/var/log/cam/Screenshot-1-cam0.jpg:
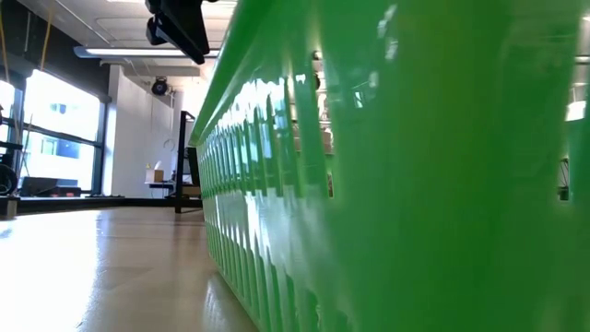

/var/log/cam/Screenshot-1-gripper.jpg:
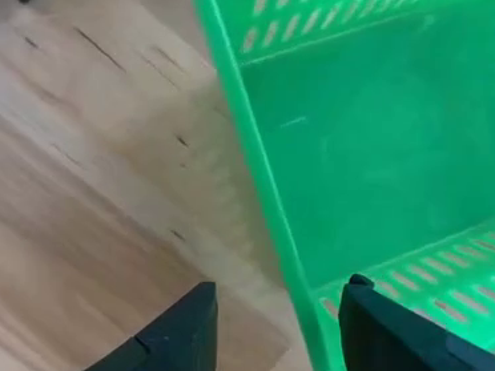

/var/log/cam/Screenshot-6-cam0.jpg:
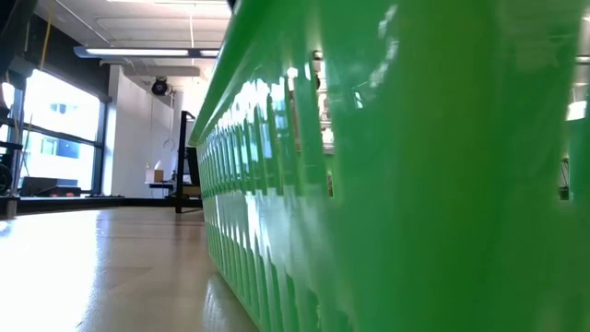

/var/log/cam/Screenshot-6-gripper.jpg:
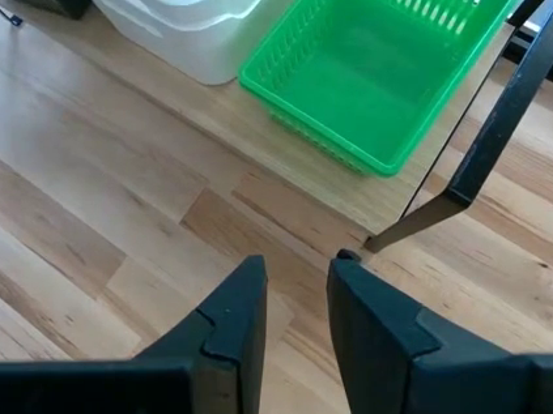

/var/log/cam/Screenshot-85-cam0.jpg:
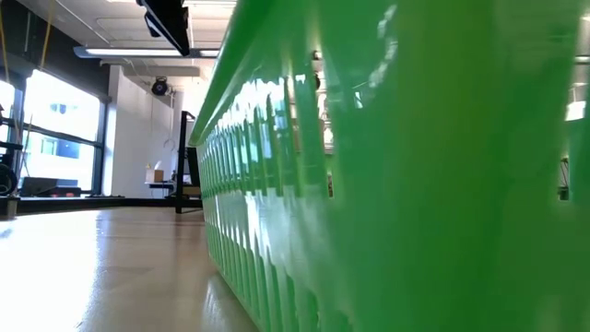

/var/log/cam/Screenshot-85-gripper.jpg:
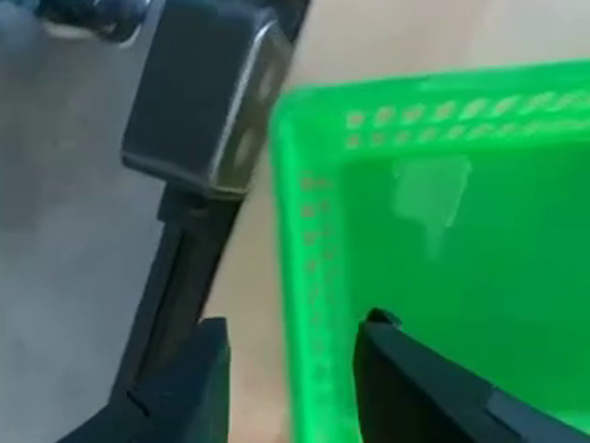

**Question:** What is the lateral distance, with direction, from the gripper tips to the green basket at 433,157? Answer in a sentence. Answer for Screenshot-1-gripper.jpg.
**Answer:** In the left-right direction, the green basket at 433,157 is displaced from the claw by 6.5 centimeters right.

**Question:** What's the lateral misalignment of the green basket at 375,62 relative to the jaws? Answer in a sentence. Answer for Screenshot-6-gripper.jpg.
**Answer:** With respect to the gripper tips, the lateral displacement of the green basket at 375,62 is 7.8 centimeters right.

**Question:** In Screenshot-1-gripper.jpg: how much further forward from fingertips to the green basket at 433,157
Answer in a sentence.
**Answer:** The approach depth from the fingertips to the green basket at 433,157 is about 7.2 centimeters.

